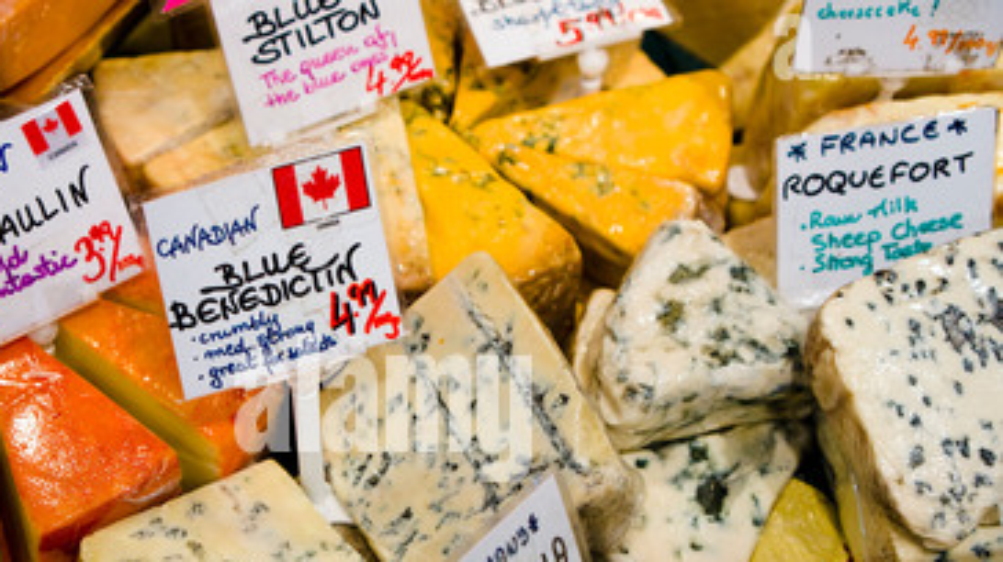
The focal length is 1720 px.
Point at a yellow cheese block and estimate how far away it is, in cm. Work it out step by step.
Pixel: (632, 128)
Edge pixels: (475, 130), (731, 128)
Apparent span = √((731 − 475)² + (130 − 128)²) = 256 px
Actual span ≈ 10.1 cm
Distance from the camera = focal length × actual span ÷ apparent span = 1720 × 10.1 ÷ 256 = 67.9 cm
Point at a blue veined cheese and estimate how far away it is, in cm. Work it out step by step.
Pixel: (464, 428)
Edge pixels: (329, 477), (580, 387)
Apparent span = √((580 − 329)² + (477 − 387)²) = 267 px
Actual span ≈ 8.9 cm
Distance from the camera = focal length × actual span ÷ apparent span = 1720 × 8.9 ÷ 267 = 57.3 cm
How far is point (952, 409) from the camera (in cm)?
55.1
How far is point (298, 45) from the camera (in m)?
0.614
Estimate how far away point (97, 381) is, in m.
0.611
